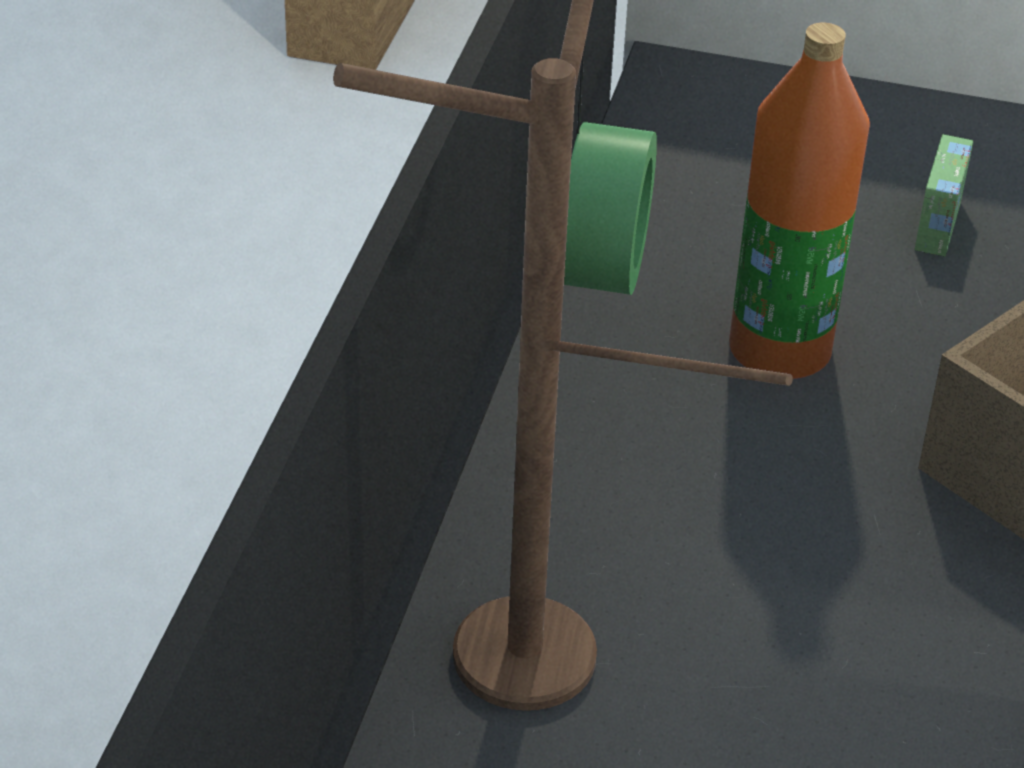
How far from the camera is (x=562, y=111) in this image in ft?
4.150

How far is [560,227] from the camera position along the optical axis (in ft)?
4.339

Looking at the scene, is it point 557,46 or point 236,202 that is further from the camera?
point 236,202

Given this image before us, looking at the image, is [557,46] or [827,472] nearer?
[827,472]

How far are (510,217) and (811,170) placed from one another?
0.292 metres

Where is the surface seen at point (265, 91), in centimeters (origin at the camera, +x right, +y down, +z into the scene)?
(-42.4, -50.4, 376.5)

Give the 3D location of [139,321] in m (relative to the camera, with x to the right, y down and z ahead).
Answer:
(-0.561, -0.094, 3.291)

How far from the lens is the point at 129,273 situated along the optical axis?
3378mm

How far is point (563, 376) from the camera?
1.830 meters

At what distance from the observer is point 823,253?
175.2cm

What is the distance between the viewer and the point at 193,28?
3.909 meters

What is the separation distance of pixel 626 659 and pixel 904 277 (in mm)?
529

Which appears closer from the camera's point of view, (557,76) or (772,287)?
(557,76)

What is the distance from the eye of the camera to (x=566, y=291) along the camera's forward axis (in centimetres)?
191.5

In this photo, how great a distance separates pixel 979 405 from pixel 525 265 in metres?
0.485

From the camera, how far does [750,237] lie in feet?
5.808

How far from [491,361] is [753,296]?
0.817ft
